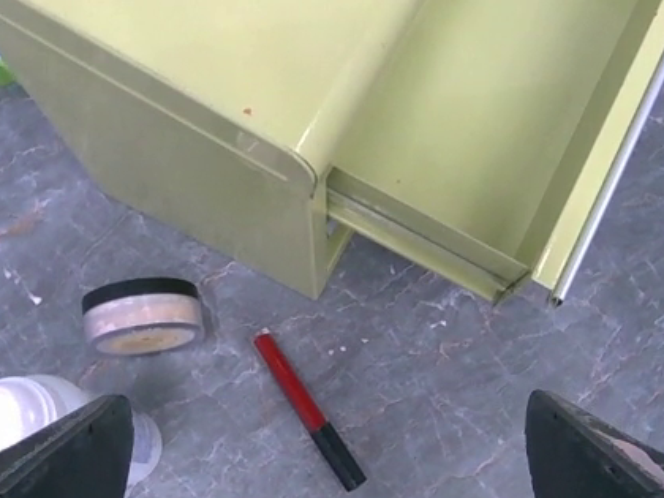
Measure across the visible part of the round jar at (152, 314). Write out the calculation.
Physical span ≈ 6.2 cm
Edges: (83, 325), (205, 307)
Apparent span = √((205 − 83)² + (325 − 307)²) = 123 px
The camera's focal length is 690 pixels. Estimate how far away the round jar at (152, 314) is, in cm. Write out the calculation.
Distance = focal length × physical span ÷ apparent span = 690 × 6.2 ÷ 123 = 34.8 cm
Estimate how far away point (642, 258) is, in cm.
41.3
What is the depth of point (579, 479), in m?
0.117
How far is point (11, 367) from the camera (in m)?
0.396
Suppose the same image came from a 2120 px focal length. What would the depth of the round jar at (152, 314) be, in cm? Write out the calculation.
Distance = focal length × physical span ÷ apparent span = 2120 × 6.2 ÷ 123 = 106.9 cm
